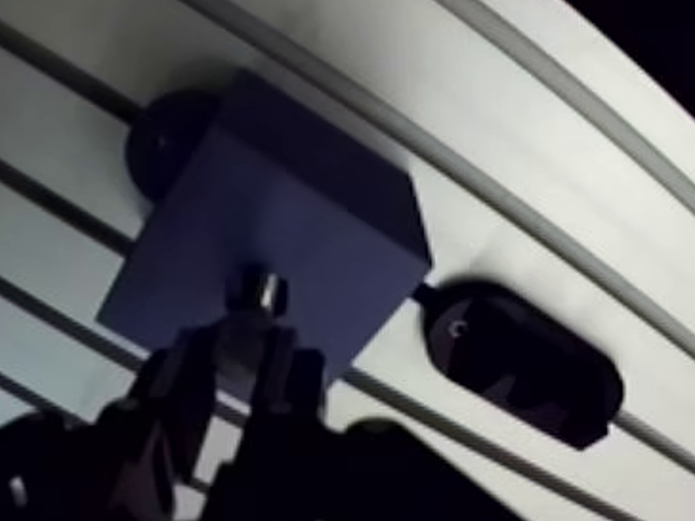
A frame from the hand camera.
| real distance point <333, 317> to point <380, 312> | 1.4 cm. |
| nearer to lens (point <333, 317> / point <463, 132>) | Point <333, 317>. |
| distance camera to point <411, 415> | 33.1 cm. |
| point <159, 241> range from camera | 20.5 cm. |
